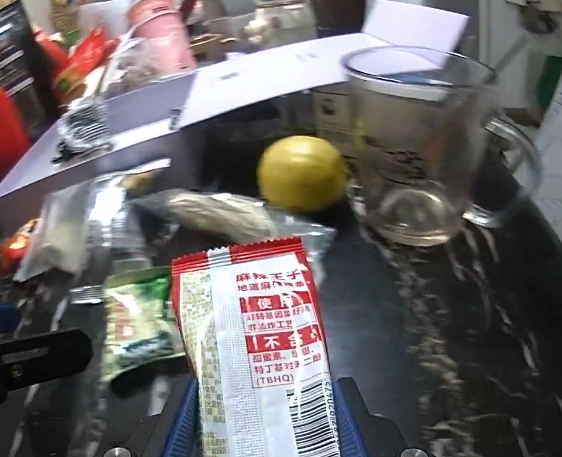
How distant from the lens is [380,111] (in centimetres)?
17.6

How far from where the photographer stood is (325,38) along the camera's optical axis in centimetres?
43.6

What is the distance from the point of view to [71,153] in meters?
0.382

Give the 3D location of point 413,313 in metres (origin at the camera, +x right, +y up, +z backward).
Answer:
(0.072, -0.044, -0.188)

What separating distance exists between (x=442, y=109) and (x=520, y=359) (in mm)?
129

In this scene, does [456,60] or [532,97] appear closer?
[456,60]

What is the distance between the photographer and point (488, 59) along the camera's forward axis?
1.631 meters

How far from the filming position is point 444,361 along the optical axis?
0.162m

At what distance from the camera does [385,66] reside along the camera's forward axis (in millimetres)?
218

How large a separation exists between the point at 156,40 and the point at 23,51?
0.206 metres

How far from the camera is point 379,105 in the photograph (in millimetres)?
173

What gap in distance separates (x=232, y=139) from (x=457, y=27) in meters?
0.255

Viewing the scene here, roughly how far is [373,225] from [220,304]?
0.137m

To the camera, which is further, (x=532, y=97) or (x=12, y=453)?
(x=532, y=97)

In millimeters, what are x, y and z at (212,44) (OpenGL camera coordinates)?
(-117, 332, -598)

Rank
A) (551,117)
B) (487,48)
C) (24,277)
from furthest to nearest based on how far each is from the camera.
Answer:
(487,48)
(551,117)
(24,277)

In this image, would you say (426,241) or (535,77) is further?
(535,77)

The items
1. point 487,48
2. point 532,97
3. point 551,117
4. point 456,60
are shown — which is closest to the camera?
point 456,60

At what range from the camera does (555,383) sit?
13.7 centimetres

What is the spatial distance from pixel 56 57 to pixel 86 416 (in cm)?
51.5

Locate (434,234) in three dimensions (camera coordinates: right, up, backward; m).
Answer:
(0.094, -0.001, -0.215)

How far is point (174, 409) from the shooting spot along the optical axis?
9.0cm

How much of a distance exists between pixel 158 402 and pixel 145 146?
0.684ft
